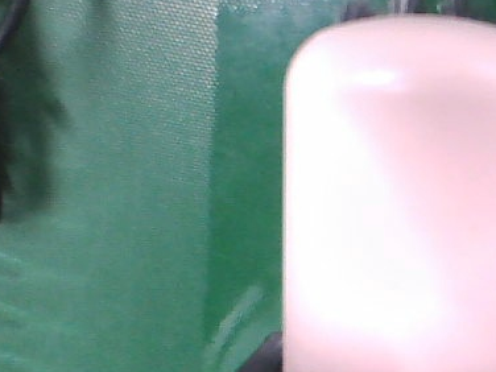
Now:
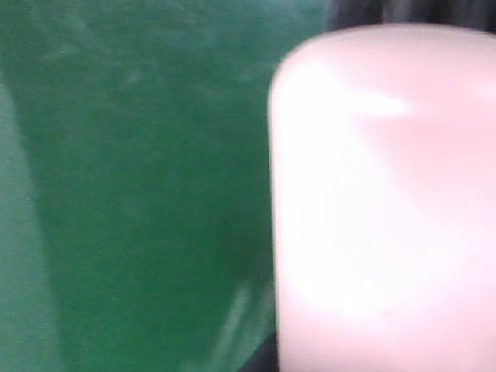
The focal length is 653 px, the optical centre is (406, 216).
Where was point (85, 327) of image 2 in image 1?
[234, 139]
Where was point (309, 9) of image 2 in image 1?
out of view
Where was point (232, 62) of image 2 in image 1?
out of view
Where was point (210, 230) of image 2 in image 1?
hidden
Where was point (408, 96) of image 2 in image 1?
moved
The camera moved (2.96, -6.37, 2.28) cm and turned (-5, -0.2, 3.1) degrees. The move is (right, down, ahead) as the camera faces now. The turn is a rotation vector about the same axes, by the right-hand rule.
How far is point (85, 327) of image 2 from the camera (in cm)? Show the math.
Match in image 1: (234, 139)
Lens distortion: small
With the camera's turn undone = (234, 139) rotated by (5, 0.2, -3.1) degrees = (229, 90)
Shift in y = 90 − 327 = -237 px
Pixels from centre = 90 − 216 = -126 px
Depth = (focal length × move down − pixels from centre × move ahead) ÷ shift = (653 × (-6.37) − (-126) × 2.28) ÷ (-237) = (-4159.61 − (-287.28)) ÷ (-237) = -3872.33 ÷ (-237) = 16.3 cm
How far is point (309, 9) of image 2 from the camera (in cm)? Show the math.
Match in image 1: out of view, so can't triangulate
Depth ≈ 12.5 cm
